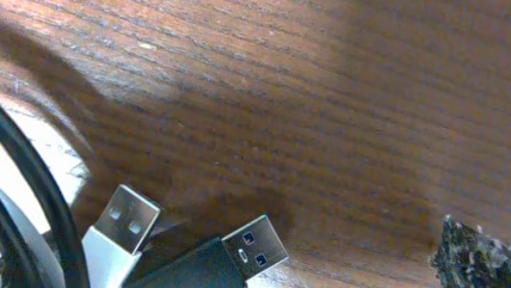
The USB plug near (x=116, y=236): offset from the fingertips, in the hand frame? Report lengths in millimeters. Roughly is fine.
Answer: 31 millimeters to the left / 10 millimeters up / 2 millimeters forward
